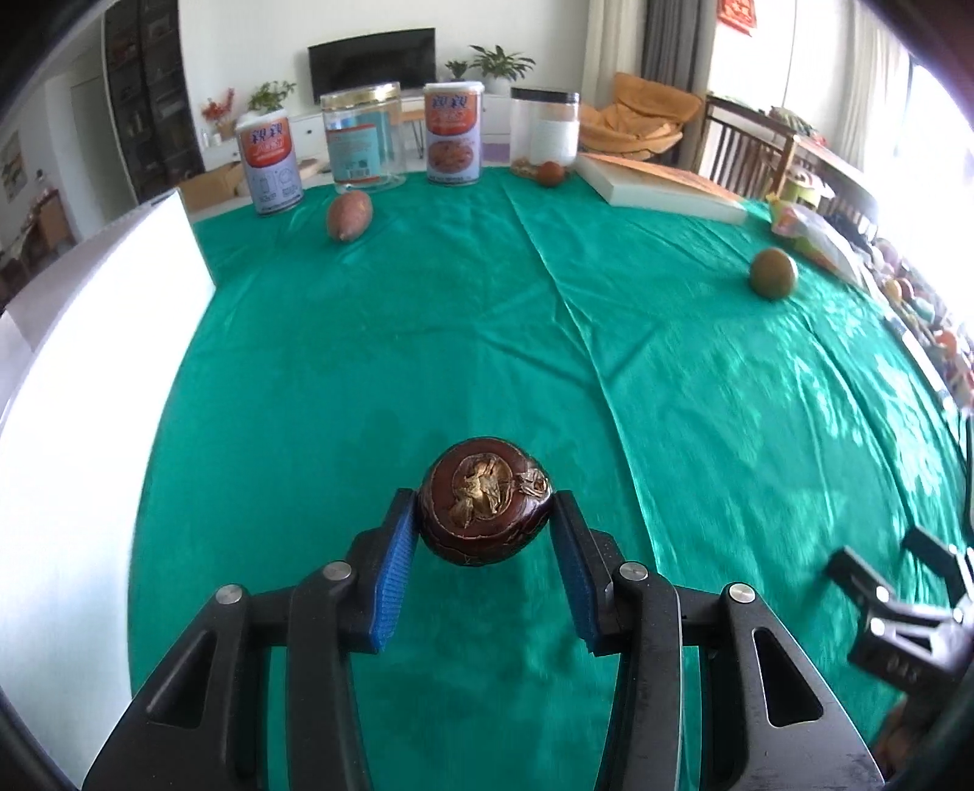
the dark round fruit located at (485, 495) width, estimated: 37 millimetres
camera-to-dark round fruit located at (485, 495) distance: 104 millimetres
